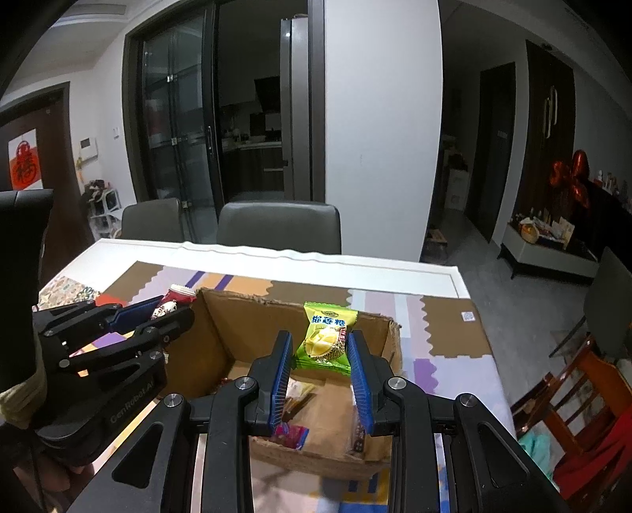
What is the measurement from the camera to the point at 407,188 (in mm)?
1188

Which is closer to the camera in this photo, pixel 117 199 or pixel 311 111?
pixel 311 111

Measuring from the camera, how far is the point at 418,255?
140.3 cm

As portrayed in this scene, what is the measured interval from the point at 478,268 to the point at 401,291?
6.018ft

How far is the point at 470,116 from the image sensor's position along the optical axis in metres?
2.375

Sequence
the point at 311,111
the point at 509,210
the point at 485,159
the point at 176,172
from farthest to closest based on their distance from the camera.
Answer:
1. the point at 485,159
2. the point at 509,210
3. the point at 176,172
4. the point at 311,111

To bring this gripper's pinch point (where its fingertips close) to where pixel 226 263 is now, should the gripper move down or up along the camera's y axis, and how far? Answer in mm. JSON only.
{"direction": "up", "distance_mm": 59}

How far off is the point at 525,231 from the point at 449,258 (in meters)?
0.772

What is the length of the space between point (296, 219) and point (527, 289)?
6.978 feet

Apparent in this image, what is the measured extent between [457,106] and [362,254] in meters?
3.113

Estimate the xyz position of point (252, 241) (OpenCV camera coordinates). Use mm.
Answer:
(-192, -87, 682)

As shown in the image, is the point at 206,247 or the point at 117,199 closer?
the point at 206,247

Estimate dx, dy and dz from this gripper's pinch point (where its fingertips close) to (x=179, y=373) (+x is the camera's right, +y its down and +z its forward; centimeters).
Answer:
(-16.3, 8.2, 10.3)

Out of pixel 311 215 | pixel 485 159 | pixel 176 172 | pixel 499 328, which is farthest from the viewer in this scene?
pixel 485 159

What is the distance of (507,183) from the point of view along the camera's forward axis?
179.6 cm

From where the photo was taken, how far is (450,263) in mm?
1895

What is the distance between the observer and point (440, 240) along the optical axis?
171.6cm

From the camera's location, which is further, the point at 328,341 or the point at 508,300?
the point at 508,300

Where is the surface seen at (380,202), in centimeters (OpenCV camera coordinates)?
(33.1, -38.1, 126.6)

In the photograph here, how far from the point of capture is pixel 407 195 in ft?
3.978

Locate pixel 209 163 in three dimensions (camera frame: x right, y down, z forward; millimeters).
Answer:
(-720, -710, 1375)

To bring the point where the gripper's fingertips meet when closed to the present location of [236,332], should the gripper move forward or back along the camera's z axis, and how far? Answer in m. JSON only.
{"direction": "forward", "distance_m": 0.175}

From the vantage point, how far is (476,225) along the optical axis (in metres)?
2.575

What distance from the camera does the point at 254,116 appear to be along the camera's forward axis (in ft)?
10.000

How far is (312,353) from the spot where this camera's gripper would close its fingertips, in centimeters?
1.5

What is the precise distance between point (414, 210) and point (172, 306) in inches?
51.90

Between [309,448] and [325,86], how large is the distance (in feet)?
4.402
